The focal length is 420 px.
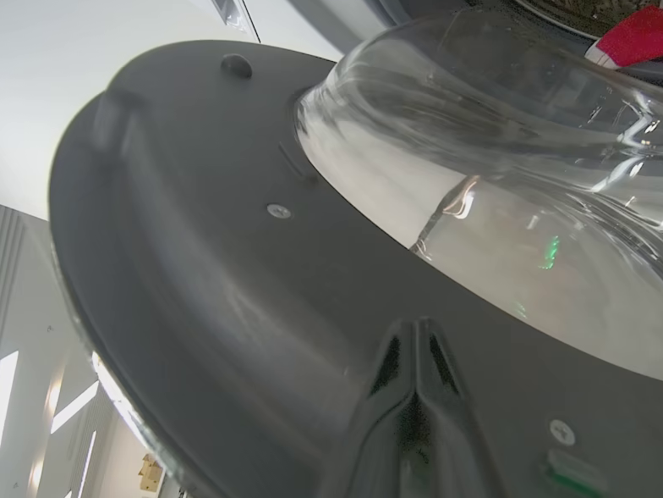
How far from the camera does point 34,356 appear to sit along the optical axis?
2830 millimetres

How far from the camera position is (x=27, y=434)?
2.94 m

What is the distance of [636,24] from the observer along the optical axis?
0.31 m

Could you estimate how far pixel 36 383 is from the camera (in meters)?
2.92

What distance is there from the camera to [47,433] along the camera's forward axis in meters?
3.13

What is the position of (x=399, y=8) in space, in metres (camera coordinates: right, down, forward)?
(0.047, -0.162, 0.296)

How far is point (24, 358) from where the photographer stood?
2.78 metres

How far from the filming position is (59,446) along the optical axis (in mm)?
3288

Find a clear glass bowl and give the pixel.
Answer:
[562,212]

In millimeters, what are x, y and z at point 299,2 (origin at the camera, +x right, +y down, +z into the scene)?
(-21, -175, 324)

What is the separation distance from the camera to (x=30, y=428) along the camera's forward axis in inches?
116.40
